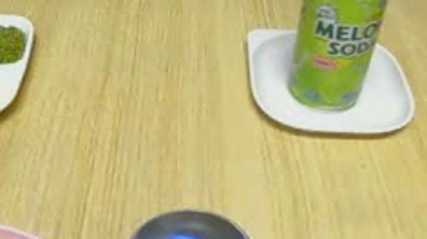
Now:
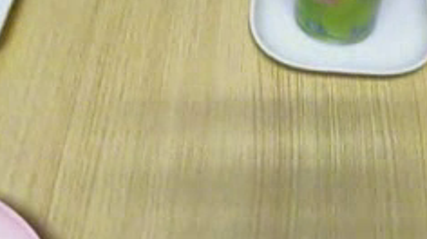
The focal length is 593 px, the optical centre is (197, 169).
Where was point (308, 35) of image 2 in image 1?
[303, 103]
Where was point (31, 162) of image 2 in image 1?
[54, 212]
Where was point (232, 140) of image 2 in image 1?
[247, 190]
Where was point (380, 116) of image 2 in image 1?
[375, 168]
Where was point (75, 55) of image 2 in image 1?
[87, 118]
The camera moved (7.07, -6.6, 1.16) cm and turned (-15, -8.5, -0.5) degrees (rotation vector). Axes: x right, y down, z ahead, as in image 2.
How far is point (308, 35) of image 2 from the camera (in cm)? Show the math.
Same point in image 1: (303, 103)
Lens distortion: too large to triangulate
Estimated depth ≈ 40.0 cm
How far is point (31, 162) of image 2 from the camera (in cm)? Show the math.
Same point in image 1: (54, 212)
Lens distortion: too large to triangulate
Estimated depth ≈ 37.6 cm
